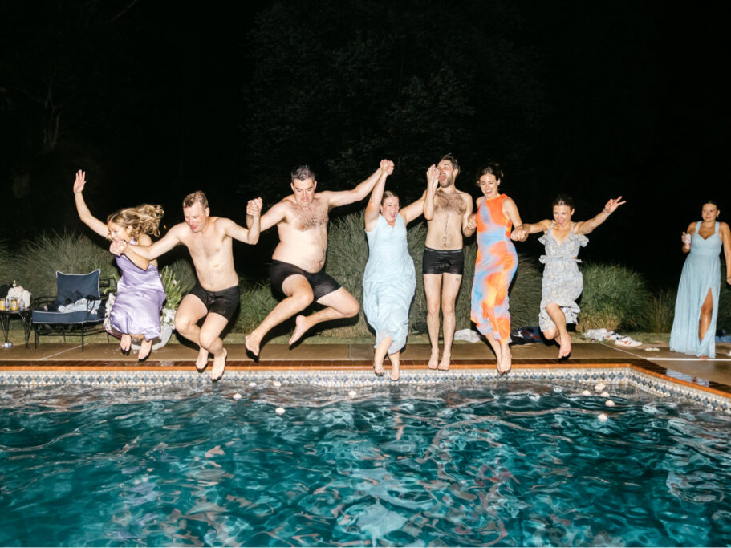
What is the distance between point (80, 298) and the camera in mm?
8809

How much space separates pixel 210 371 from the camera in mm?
7037

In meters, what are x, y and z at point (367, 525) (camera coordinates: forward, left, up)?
(4.10, -0.02, -1.77)

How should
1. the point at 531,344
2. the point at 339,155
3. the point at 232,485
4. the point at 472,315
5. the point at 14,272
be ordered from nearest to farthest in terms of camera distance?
the point at 232,485 < the point at 472,315 < the point at 531,344 < the point at 14,272 < the point at 339,155

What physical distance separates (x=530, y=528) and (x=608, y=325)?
260 inches

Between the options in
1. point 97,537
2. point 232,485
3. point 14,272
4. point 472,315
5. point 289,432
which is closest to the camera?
point 97,537

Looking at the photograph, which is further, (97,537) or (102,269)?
(102,269)

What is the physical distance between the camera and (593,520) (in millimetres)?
4120

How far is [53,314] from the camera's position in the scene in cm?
794

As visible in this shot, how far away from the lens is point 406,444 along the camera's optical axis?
17.9 ft

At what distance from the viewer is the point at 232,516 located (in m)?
4.15

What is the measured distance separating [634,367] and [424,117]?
1079 centimetres

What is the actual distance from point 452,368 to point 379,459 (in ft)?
7.92

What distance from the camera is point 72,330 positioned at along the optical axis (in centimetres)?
885

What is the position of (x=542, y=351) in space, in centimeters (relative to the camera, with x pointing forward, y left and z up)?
(822, -248, -109)

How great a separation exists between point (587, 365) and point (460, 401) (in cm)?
195

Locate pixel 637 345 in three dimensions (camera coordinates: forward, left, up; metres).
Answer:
(8.71, -4.03, -1.06)

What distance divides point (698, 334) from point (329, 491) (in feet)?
19.2

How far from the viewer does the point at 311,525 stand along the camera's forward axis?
4.07 m

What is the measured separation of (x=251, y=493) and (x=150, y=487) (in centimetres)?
81

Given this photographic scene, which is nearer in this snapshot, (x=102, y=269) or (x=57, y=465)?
(x=57, y=465)

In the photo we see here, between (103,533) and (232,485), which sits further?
(232,485)

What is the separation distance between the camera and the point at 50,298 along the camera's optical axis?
860cm
